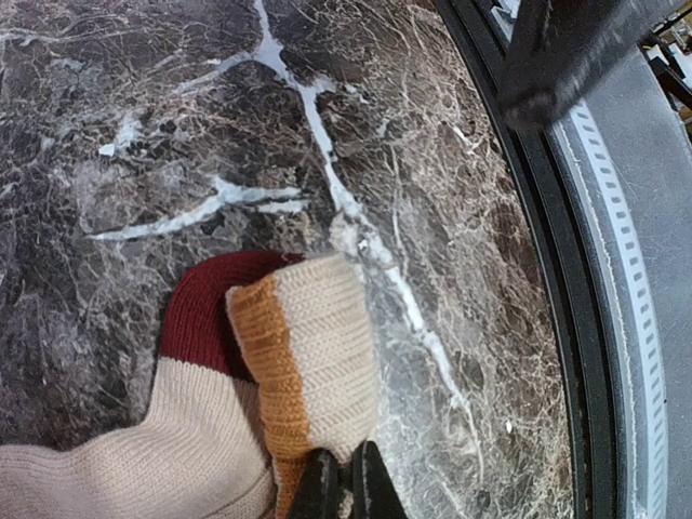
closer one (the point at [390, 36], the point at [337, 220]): the point at [337, 220]
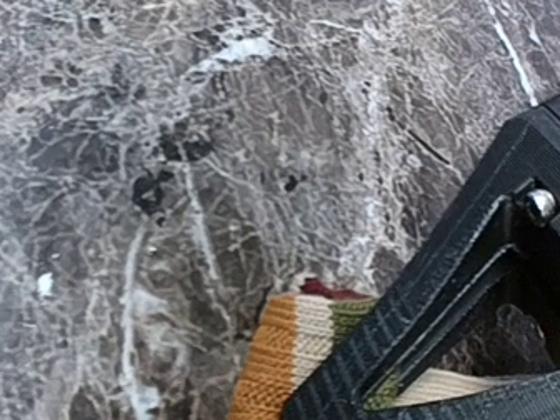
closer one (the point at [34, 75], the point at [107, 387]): the point at [107, 387]
